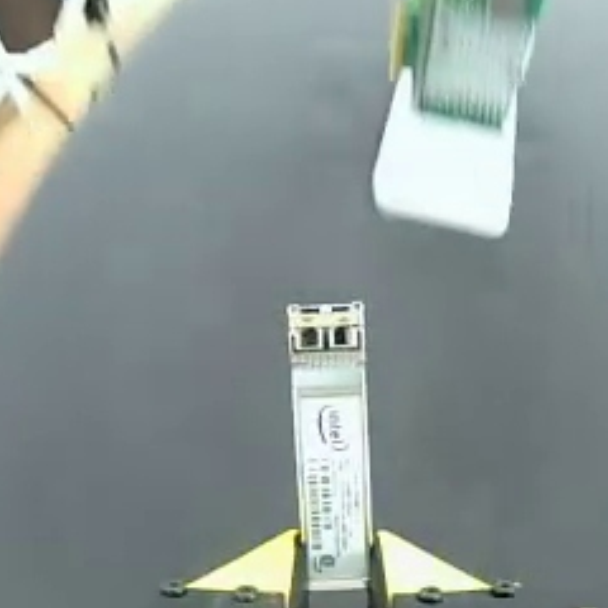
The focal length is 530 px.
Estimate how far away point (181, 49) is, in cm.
36.2
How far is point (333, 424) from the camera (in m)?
0.110
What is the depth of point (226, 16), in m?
0.380
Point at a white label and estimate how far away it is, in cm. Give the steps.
Location: (330, 419)
Endpoints: (302, 491), (366, 491)
Span in pixels = 366 - 302 = 64 px
Physical span ≈ 1.3 cm
Distance from the camera = focal length × physical span / span in pixels = 530 × 1.3 / 64 = 10.8 cm
